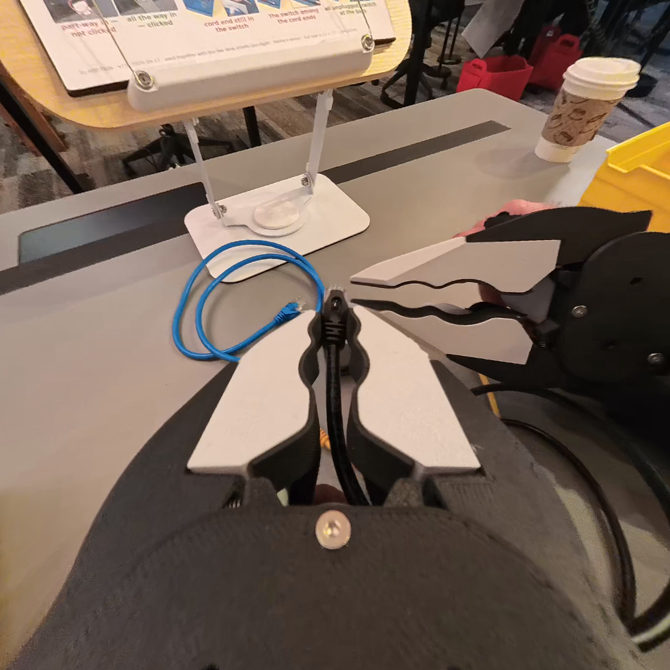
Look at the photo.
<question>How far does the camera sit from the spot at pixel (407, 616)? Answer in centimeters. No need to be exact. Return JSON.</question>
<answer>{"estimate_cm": 4}</answer>
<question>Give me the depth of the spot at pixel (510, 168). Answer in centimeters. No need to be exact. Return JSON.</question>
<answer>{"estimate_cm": 47}</answer>
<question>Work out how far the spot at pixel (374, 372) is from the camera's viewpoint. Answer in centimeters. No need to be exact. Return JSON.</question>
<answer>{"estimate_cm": 9}</answer>
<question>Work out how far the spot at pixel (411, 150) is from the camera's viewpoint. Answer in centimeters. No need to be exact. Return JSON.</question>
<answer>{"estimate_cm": 50}</answer>
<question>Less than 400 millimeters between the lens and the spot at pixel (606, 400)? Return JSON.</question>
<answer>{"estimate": true}</answer>
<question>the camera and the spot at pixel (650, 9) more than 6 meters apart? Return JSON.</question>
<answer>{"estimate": false}</answer>
